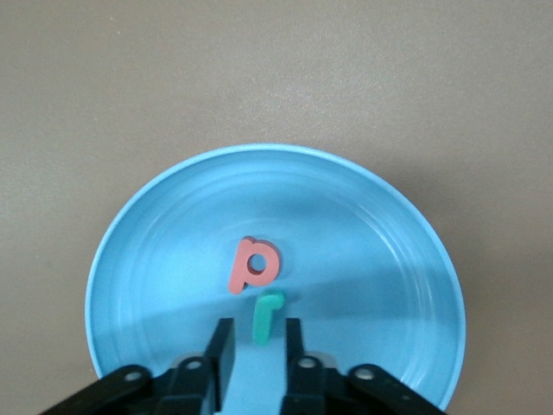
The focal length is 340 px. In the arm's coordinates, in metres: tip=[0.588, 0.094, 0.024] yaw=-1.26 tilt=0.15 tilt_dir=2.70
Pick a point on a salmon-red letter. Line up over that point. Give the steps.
Salmon-red letter: at (253, 266)
Going straight down, the gripper lands at: (264, 317)
Error right in the picture: about -0.006 m
Error up in the picture: about 0.027 m
Picture right, in the arm's axes = (cos(yaw), sin(yaw)) = (cos(-1.26), sin(-1.26)) = (0.306, -0.952)
Picture up, in the arm's axes = (-sin(yaw), cos(yaw)) = (0.952, 0.306)
Move = error right * picture right + error up * picture up = -0.006 * (0.306, -0.952) + 0.027 * (0.952, 0.306) = (0.024, 0.014) m
New position = tip + move = (0.588, 0.094) + (0.024, 0.014) = (0.612, 0.108) m
Distance to move = sqrt(0.024^2 + 0.014^2) = 0.028 m
Already lined up (within 0.02 m)? 0.028 >= 0.02, so no
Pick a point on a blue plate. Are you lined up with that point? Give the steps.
Blue plate: at (363, 243)
Going straight down, the gripper lands at: (264, 317)
Error right in the picture: about 0.053 m
Error up in the picture: about 0.041 m
Picture right, in the arm's axes = (cos(yaw), sin(yaw)) = (cos(-1.26), sin(-1.26)) = (0.306, -0.952)
Picture up, in the arm's axes = (-sin(yaw), cos(yaw)) = (0.952, 0.306)
Move = error right * picture right + error up * picture up = 0.053 * (0.306, -0.952) + 0.041 * (0.952, 0.306) = (0.055, -0.038) m
New position = tip + move = (0.588, 0.094) + (0.055, -0.038) = (0.643, 0.056) m
Distance to move = sqrt(0.055^2 + (-0.038)^2) = 0.067 m
Lined up (within 0.02 m)? 0.067 >= 0.02, so no
